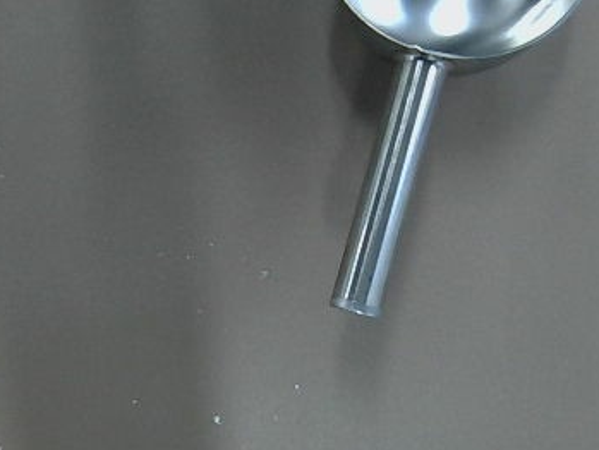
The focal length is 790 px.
### Tell me the distance between pixel (117, 419) and pixel (498, 206). Report lengths in m. Tell me briefly.
The estimated distance from pixel (498, 206) to pixel (117, 419) is 0.185 m.

### Estimate the camera's range to pixel (158, 31). Report lengths in m. Use a full sentence.
From the viewpoint of this photo, pixel (158, 31) is 0.337 m away.

### Give me the direct distance from pixel (345, 294) to pixel (158, 31). Report lengths in m. Tell me briefly.
Going straight from pixel (345, 294) to pixel (158, 31) covers 0.142 m.

### Range to pixel (91, 370) (m)? Tell me briefly.
The camera's distance to pixel (91, 370) comes out to 0.335 m.

### Work out how far pixel (117, 419) is from the camera's viewpoint. Report lengths in m. Tell me briefly.
The distance from the camera to pixel (117, 419) is 0.335 m.

### the depth at pixel (479, 196) (m)? Use a full sentence.
The estimated depth of pixel (479, 196) from the camera is 0.337 m.

